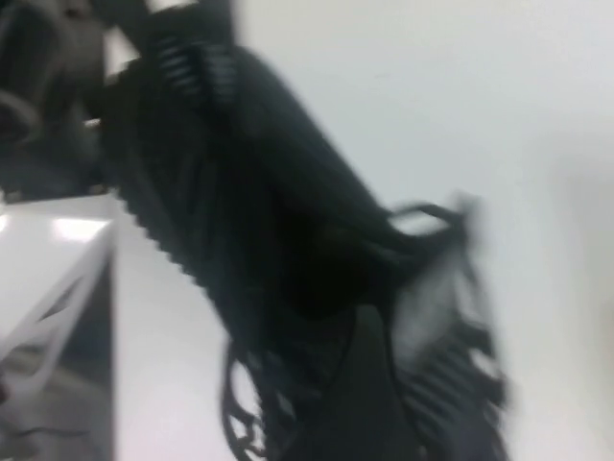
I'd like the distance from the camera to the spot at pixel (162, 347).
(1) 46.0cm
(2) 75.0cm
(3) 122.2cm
(1)
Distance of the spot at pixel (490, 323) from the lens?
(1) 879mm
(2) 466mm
(2)
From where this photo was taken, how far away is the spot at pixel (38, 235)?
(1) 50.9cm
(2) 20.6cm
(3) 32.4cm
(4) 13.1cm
(1)
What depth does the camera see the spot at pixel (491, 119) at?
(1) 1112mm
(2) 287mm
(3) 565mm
(3)
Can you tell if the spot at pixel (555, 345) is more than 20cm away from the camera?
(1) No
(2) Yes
(2)
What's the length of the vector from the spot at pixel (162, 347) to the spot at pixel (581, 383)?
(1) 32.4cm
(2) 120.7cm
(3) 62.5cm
(1)
